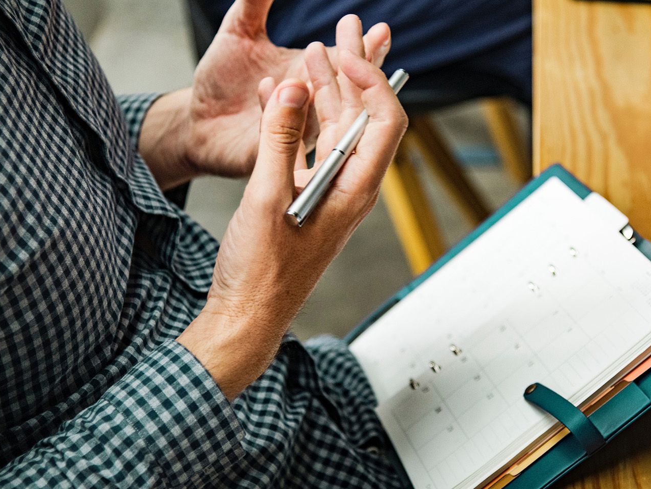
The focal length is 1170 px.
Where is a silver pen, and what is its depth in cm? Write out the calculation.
Pixel: (334, 161)
Edge pixels: (290, 222), (401, 70)
Span in pixels = sqrt((401 - 290)^2 + (222 - 70)^2) = 188 px
Physical span: about 13.0 cm
Distance = focal length * physical span / span in pixels = 1170 * 13.0 / 188 = 80.9 cm
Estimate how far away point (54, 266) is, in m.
0.79
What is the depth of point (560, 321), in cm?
82.5
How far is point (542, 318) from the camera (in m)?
0.83
